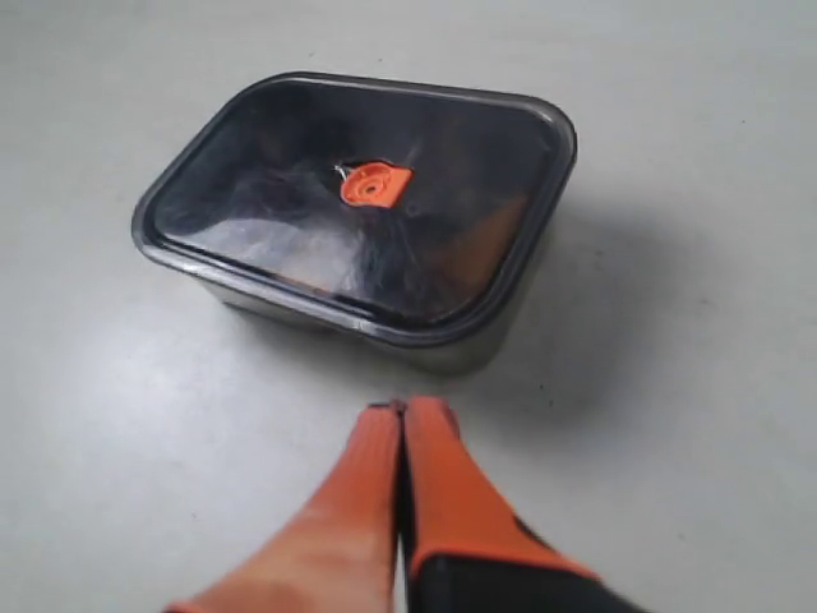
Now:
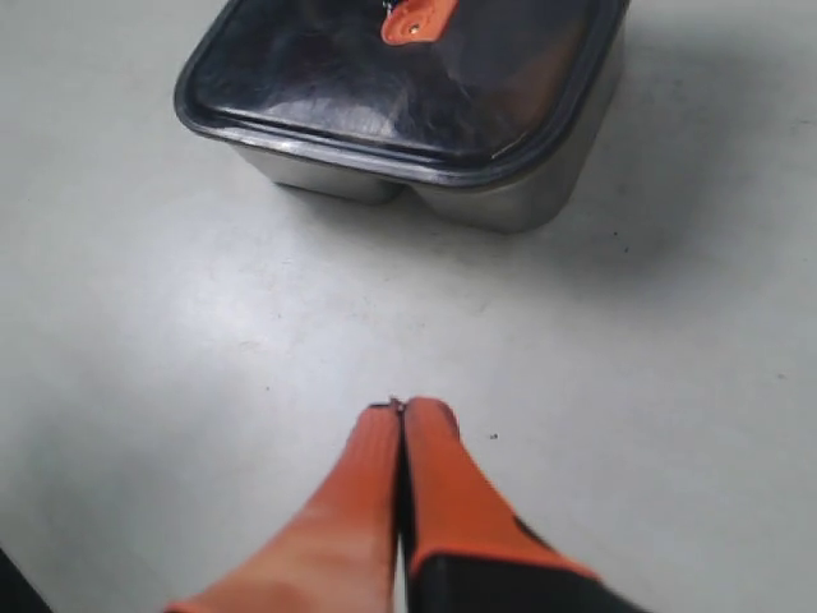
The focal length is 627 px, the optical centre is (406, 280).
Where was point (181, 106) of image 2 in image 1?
[138, 232]
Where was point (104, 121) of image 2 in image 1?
[48, 218]
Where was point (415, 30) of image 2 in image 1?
[372, 192]
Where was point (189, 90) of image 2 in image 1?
[148, 217]
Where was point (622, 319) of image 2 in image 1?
[546, 475]
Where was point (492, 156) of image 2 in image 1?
[436, 319]
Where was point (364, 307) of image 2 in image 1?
[302, 440]
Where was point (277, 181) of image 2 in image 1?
[223, 301]
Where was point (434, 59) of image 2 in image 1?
[388, 224]
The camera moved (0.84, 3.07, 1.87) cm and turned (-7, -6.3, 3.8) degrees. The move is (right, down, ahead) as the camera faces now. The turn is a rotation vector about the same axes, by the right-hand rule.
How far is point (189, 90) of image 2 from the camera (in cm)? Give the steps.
Same point in image 1: (148, 217)
Lens distortion: small
Corrected for the turn = (148, 217) rotated by (7, 6.3, -3.8) degrees = (216, 157)
Parallax in y = 157 - 90 = 67 px
Pixels from centre = 157 - 280 = -123 px
Depth = (focal length * move down - pixels from centre * move ahead) / parallax = (627 * 3.07 - (-123) * 1.87) / 67 = (1924.89 - (-230.01)) / 67 = 2154.9 / 67 = 32.2 cm
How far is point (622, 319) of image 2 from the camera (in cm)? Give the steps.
Same point in image 1: (546, 475)
Lens distortion: small
Corrected for the turn = (546, 475) rotated by (7, 6.3, -3.8) degrees = (626, 387)
Parallax in y = 387 - 319 = 68 px
Pixels from centre = 387 - 280 = 107 px
Depth = (focal length * move down - pixels from centre * move ahead) / parallax = (627 * 3.07 - 107 * 1.87) / 68 = (1924.89 - 200.09) / 68 = 1724.8 / 68 = 25.4 cm
